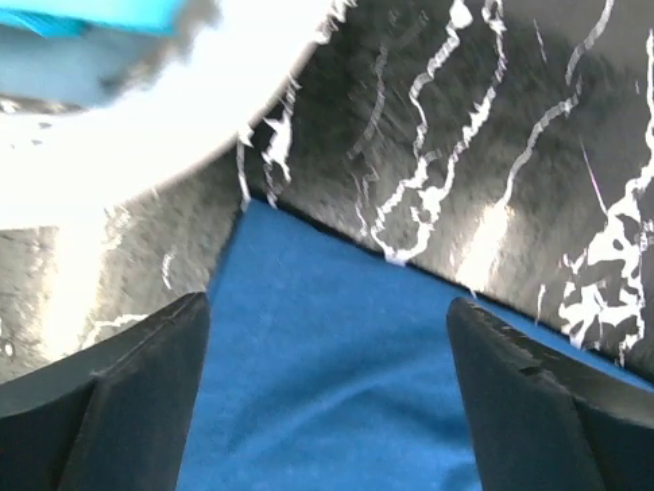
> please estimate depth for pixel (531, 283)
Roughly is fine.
Roughly 234 mm.
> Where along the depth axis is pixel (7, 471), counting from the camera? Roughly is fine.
60 mm or so.
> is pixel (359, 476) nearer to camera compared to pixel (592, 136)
no
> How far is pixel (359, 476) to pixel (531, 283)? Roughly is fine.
About 124 mm.
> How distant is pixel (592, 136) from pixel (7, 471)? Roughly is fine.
Best guess: 222 mm.
